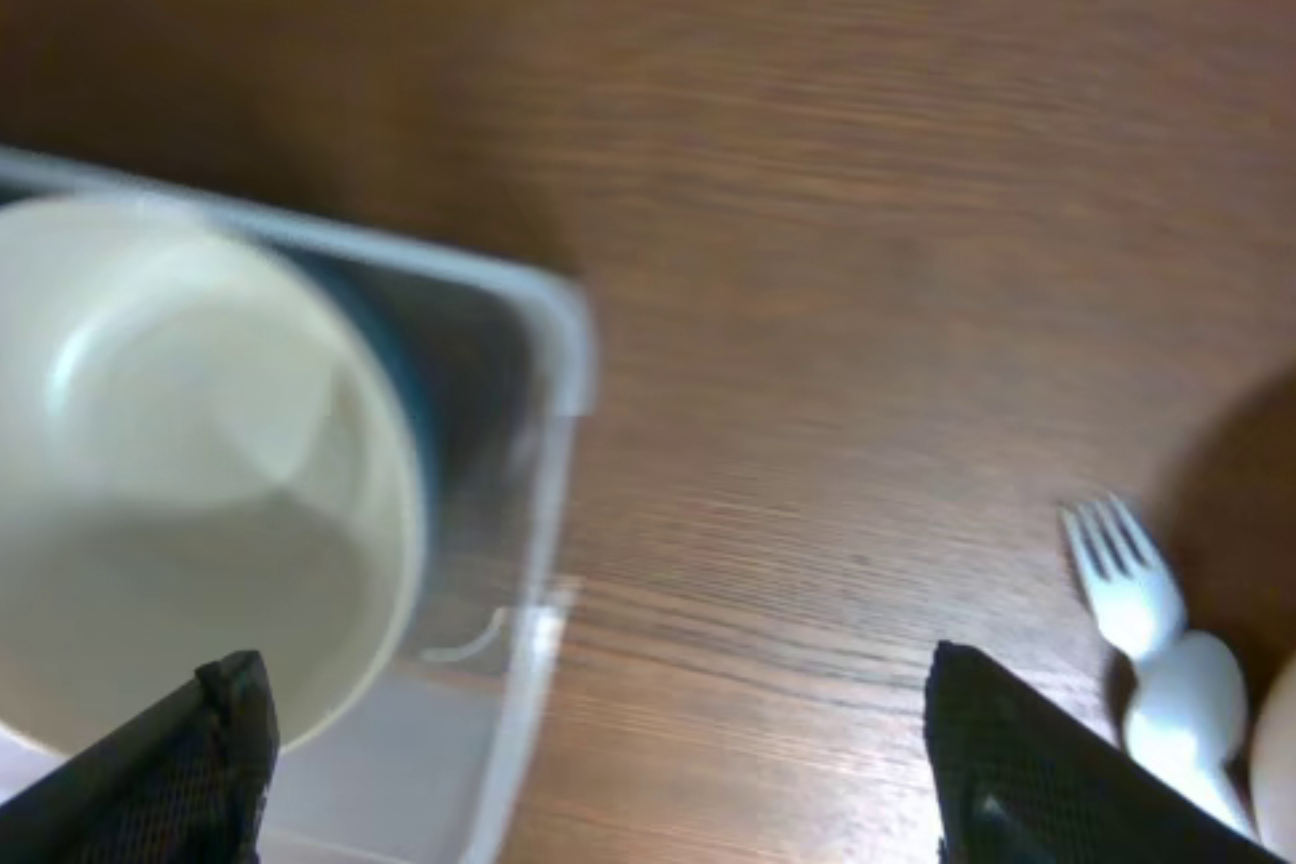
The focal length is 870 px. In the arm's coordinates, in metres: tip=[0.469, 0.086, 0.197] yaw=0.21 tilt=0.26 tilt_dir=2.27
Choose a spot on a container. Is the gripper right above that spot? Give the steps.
Container: pixel (393, 793)
Where the gripper would land: (657, 365)
Gap right in the image: about -0.102 m
Gap up in the image: about -0.181 m
Image right, in the arm's axes = (cos(yaw), sin(yaw)) = (cos(0.21), sin(0.21)) = (0.978, 0.208)
Image up, in the arm's axes = (-sin(yaw), cos(yaw)) = (-0.208, 0.978)
Move = gap right * image right + gap up * image up = -0.102 * (0.978, 0.208) + (-0.181) * (-0.208, 0.978) = (-0.062, -0.198) m
Goal = tip + move = (0.469, 0.086) + (-0.062, -0.198) = (0.407, -0.112) m
Distance to move = sqrt((-0.062)^2 + (-0.198)^2) = 0.207 m
Lined up (within 0.02 m)? 0.207 >= 0.02, so no
